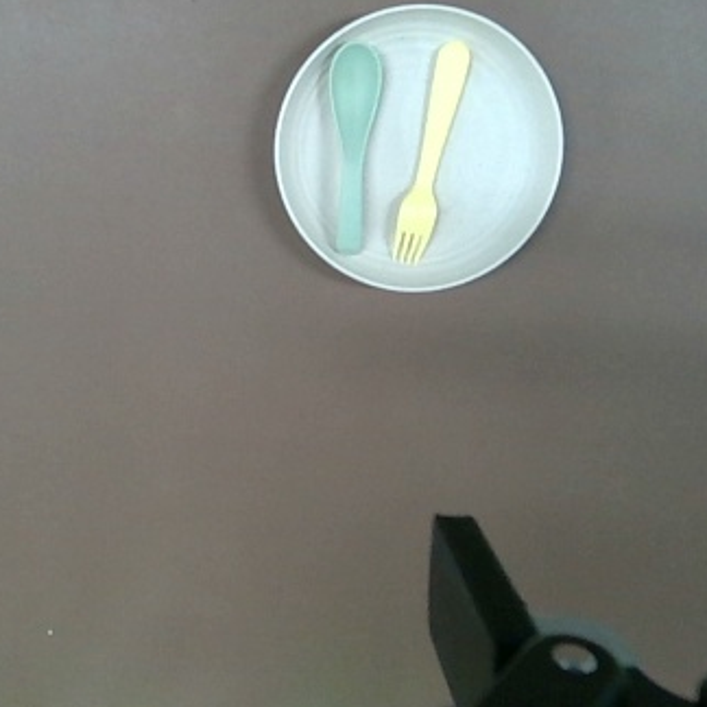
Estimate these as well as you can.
(1) How much is the width of the plate @ (498, 177)?
Solution: The plate @ (498, 177): about 0.203 m.
(2) what is distance of the fork to the camera
Solution: Looks like 0.610 m.
